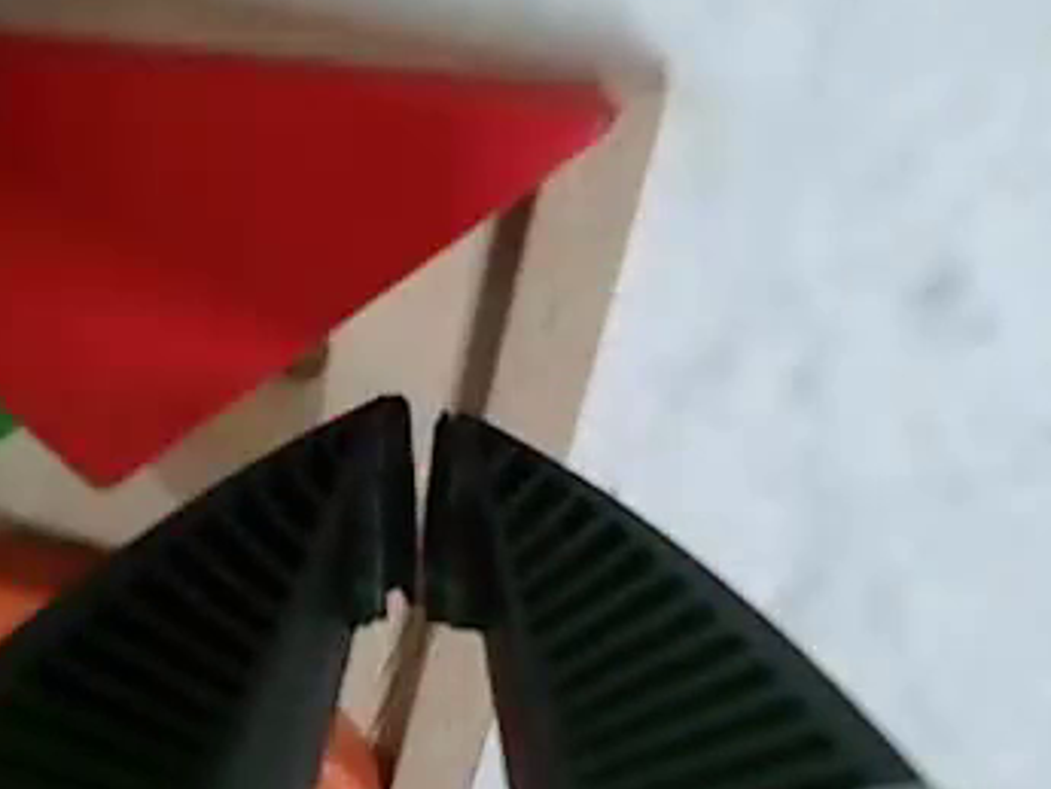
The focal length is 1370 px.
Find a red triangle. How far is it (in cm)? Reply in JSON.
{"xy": [123, 233], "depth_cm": 13.5}
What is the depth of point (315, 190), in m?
0.133
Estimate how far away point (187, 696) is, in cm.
8.8
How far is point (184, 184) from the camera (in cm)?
13.3
